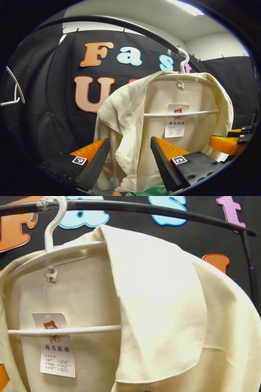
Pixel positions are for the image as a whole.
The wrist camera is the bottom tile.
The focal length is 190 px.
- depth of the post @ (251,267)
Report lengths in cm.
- Estimated at 38.2 centimetres.
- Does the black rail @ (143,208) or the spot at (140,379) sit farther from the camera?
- That's the black rail @ (143,208).
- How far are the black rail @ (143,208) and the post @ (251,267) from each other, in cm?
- Approximately 30.5 centimetres.
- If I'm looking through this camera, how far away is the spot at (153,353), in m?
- 0.120 metres or so.
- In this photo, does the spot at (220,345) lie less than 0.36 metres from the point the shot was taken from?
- Yep.
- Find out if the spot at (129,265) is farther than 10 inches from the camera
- Nope.
